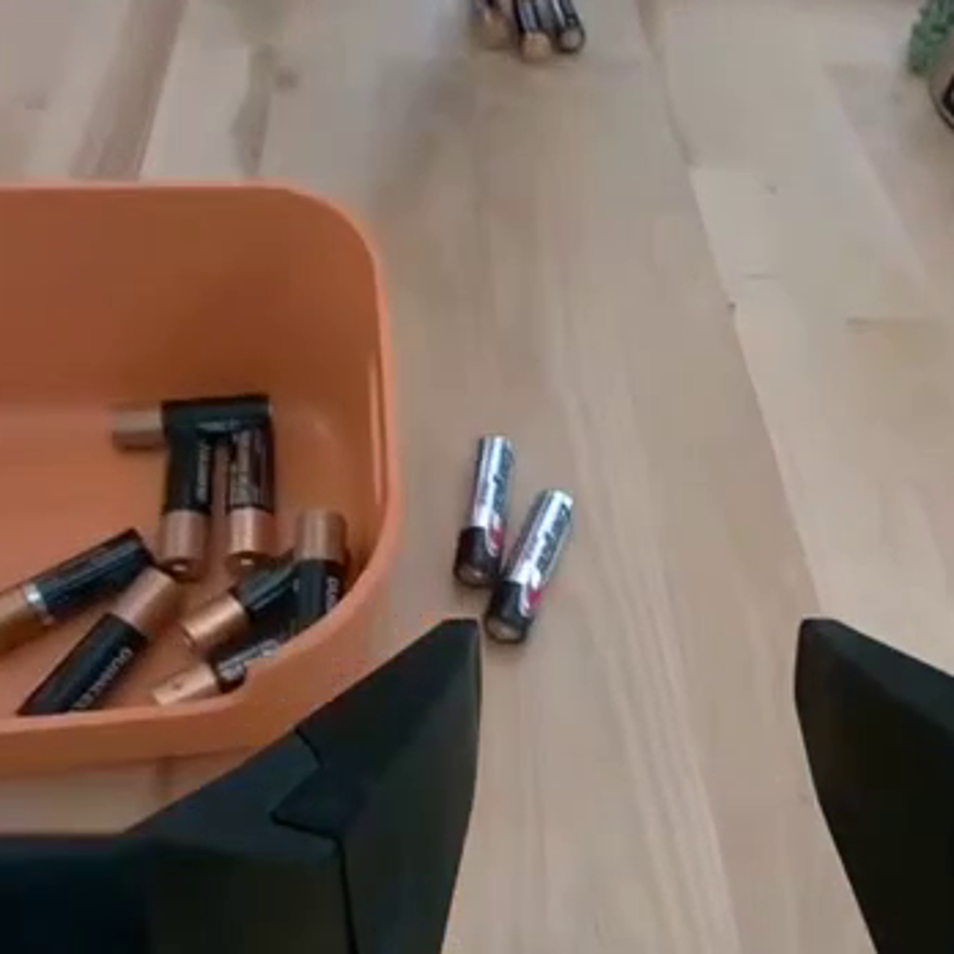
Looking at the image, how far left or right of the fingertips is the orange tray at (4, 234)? About 16.0 centimetres to the left, I think.
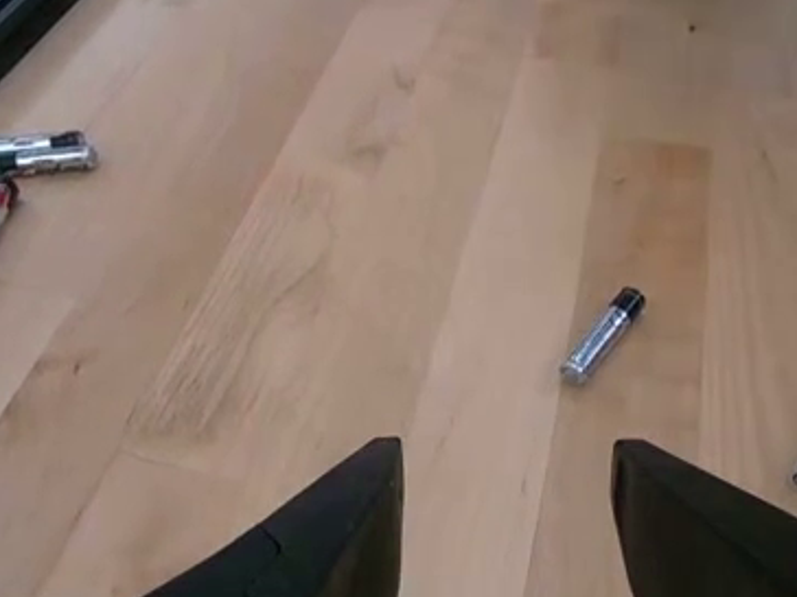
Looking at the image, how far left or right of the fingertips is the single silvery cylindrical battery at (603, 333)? About 4.1 centimetres to the right, I think.
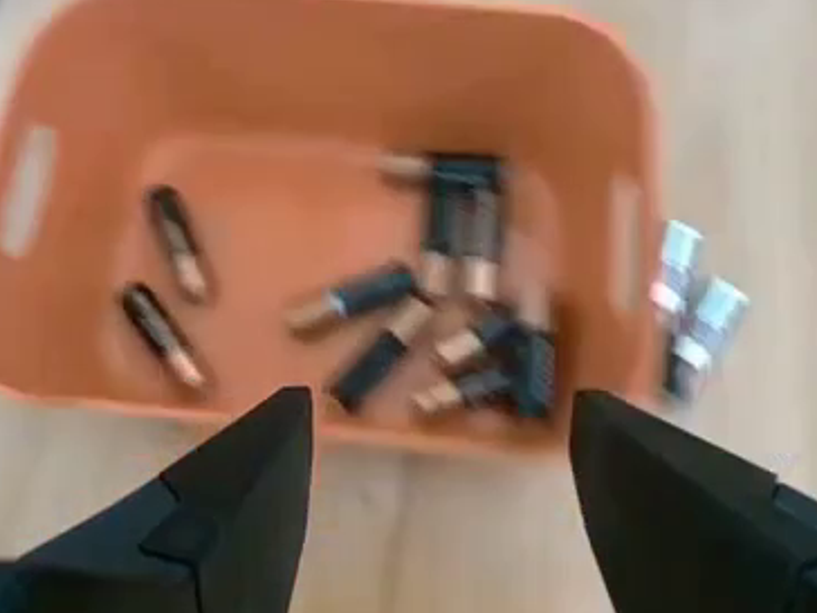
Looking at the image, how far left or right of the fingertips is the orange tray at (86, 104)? About 11.7 centimetres to the left, I think.
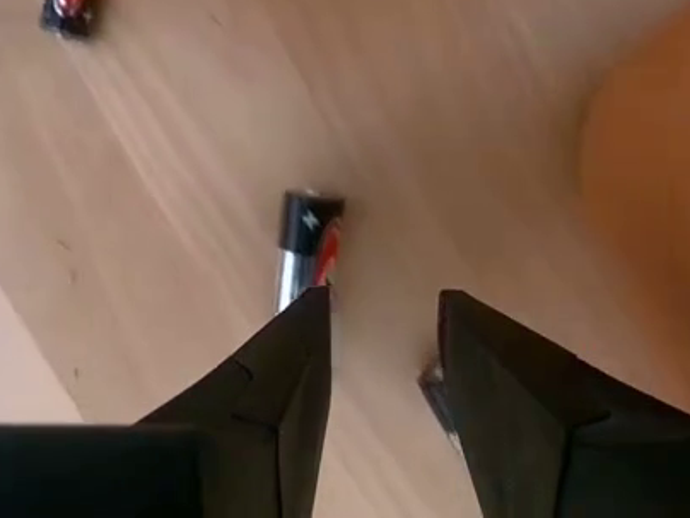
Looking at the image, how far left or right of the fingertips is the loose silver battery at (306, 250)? About 1.9 centimetres to the left, I think.
